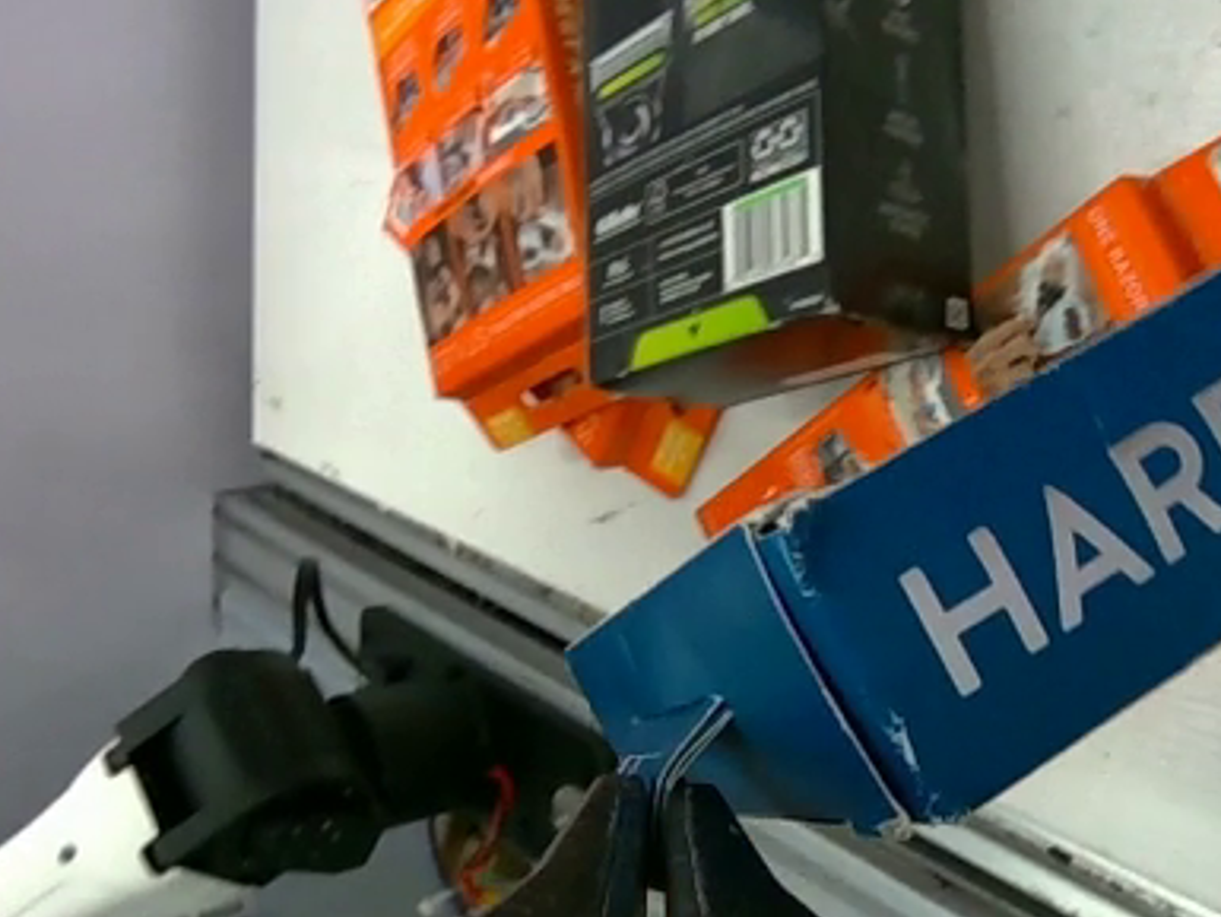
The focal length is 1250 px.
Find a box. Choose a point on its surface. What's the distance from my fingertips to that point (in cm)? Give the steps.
Where the fingertips would meet: pixel (635, 778), depth ≈ 14.9 cm
Box: pixel (775, 4), depth ≈ 30.3 cm
Ahead = object depth - fingertip depth = 30.3 - 14.9 = 15.4 cm
Right of the fingertips ≈ 3.1 cm
Down from the fingertips ≈ -16.9 cm
Straight-line distance = √(ahead² + right² + down²) = √(15.4² + 3.1² + (-16.9)²) = 23.1 cm
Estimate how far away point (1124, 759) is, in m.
0.335
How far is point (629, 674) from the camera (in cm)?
16.2
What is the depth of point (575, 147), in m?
0.404
